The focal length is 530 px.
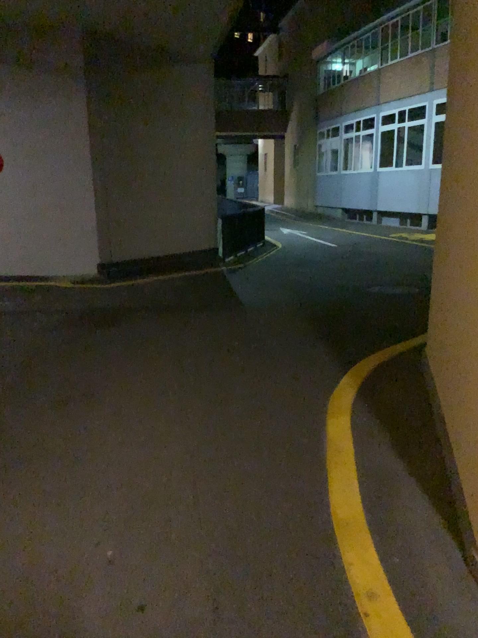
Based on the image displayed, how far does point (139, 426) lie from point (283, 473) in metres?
1.03

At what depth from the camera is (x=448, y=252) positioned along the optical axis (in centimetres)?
346

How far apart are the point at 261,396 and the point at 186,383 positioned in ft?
2.02

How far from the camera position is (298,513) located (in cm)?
244

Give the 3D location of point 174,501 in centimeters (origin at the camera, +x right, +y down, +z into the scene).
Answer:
(-31, 91, 255)

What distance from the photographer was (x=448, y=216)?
347 centimetres

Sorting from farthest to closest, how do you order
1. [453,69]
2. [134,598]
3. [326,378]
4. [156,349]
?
[156,349] > [326,378] > [453,69] > [134,598]

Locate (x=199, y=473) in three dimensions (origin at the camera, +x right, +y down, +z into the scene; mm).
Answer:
(-205, 854, 2793)

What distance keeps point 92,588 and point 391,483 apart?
58.4 inches

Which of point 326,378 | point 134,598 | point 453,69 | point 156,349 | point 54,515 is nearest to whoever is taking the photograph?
point 134,598

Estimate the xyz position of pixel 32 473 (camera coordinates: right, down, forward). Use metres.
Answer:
(-1.09, 0.85, 2.79)

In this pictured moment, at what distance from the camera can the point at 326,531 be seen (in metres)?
2.32

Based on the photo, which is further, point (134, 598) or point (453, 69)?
point (453, 69)

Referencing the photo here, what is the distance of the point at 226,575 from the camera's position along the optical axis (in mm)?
2066

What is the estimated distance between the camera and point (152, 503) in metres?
2.53

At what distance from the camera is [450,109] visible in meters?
3.26

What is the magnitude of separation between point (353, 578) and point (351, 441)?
1.12 m

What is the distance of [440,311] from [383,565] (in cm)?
195

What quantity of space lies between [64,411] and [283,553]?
77.1 inches

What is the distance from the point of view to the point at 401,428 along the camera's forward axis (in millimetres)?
3236

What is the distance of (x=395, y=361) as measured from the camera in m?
4.49

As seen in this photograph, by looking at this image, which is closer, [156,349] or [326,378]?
[326,378]

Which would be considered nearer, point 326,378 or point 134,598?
point 134,598
